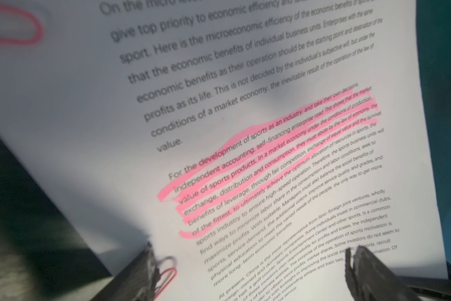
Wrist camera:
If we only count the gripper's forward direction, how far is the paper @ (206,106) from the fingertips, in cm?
2.2 cm
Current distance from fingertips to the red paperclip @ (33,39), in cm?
10.0 cm
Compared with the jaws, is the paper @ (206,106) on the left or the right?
left
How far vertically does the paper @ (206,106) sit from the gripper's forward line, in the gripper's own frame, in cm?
up 5.5 cm
